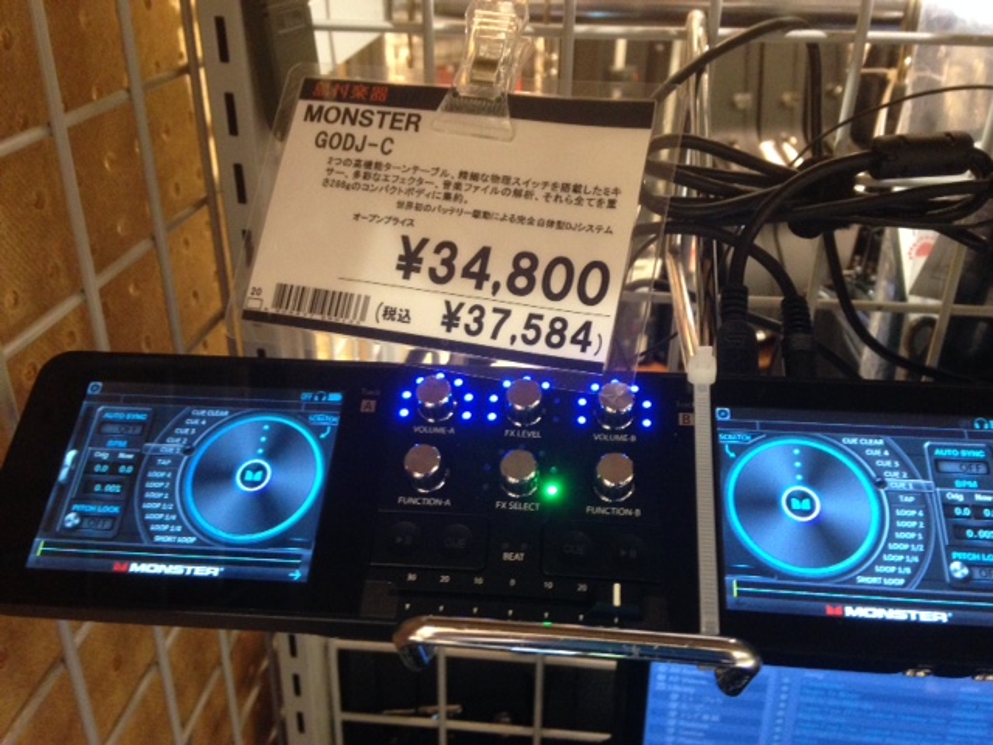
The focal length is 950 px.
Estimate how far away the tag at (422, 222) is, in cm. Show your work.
Edges: (269, 185), (631, 242)
Physical size ~ 10.0 cm
Size in the image = sqrt((631 - 269)**2 + (242 - 185)**2) = 366 px
Depth = focal length * physical size / size in the image = 950 * 10.0 / 366 = 26.0 cm
